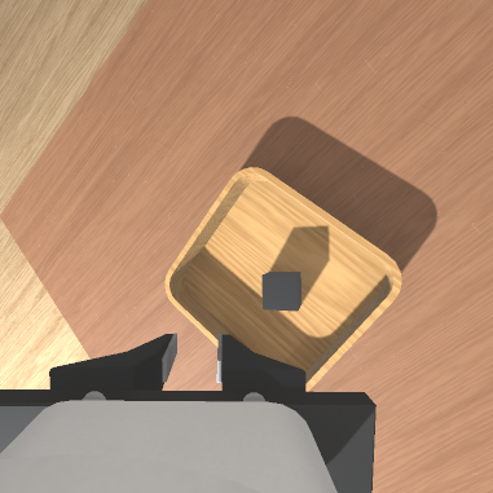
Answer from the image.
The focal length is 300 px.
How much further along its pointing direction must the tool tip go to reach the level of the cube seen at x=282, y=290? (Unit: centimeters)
19.1

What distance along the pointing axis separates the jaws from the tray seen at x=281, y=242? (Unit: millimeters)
232

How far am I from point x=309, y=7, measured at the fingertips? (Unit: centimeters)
39.7

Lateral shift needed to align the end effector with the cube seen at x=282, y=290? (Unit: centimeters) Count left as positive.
-7.5

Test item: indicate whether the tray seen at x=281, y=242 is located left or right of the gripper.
right

